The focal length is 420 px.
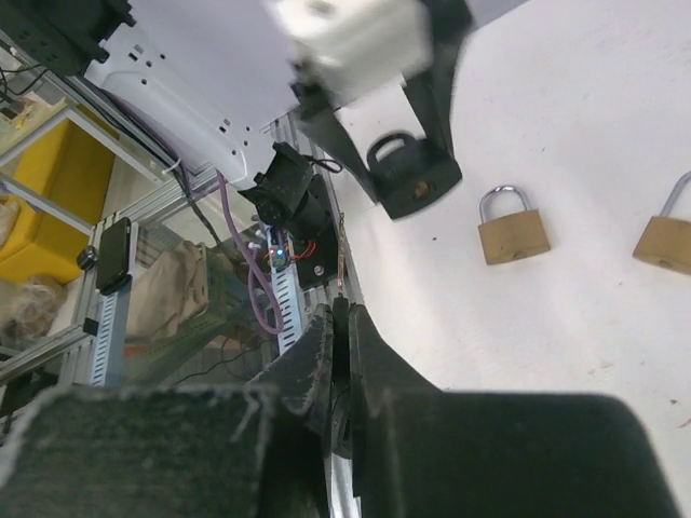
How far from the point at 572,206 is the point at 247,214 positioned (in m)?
0.490

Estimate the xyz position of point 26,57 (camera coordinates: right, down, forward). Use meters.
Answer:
(-0.476, -0.304, 0.619)

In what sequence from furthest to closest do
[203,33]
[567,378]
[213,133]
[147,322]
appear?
[147,322], [203,33], [213,133], [567,378]

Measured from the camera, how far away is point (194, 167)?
85.7cm

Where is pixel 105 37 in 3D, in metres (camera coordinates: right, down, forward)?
(-0.222, -0.206, 0.381)

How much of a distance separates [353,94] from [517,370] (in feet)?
1.097

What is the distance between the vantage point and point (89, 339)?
748 mm

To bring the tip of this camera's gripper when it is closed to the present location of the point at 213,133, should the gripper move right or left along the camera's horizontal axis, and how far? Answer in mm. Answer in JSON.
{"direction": "left", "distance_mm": 142}

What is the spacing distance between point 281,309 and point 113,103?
1.582 feet

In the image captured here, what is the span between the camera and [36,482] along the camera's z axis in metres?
0.030

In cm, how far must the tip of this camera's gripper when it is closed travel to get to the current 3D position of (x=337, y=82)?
8.9

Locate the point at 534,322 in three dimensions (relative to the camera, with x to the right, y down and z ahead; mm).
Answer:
(188, 60, 418)

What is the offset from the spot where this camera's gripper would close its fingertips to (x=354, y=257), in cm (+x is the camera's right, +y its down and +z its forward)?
(1.1, -2.4, 41.5)

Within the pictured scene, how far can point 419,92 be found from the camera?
26.0 centimetres

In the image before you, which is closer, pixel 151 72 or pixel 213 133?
pixel 151 72

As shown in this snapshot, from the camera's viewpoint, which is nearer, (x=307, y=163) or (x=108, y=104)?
(x=307, y=163)

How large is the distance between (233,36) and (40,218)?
2.111 meters

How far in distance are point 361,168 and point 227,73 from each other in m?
0.575

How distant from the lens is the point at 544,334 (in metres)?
0.409

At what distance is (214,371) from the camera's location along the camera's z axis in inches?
35.29

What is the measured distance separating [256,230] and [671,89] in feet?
1.893

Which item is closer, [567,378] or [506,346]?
[567,378]

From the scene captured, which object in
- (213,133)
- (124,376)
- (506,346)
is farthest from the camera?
(124,376)

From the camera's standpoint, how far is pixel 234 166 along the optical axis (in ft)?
1.551

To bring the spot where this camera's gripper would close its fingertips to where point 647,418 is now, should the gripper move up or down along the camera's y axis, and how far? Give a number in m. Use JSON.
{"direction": "down", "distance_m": 0.111}

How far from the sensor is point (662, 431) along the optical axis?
0.333 metres

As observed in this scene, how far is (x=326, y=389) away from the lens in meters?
0.078
